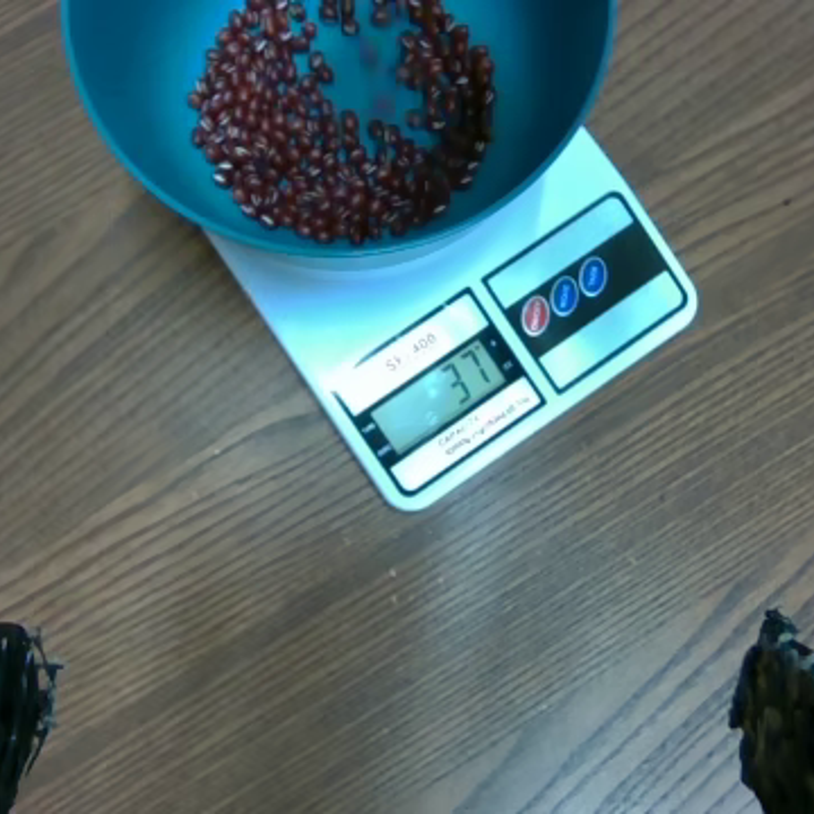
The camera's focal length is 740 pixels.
lateral correction for the round deep-blue bowl at [136, 41]: Left 8.9cm
lateral correction for the white scale at [453, 340]: Right 2.2cm
up/down move to align with the round deep-blue bowl at [136, 41] (tool frame): Up 7.5cm
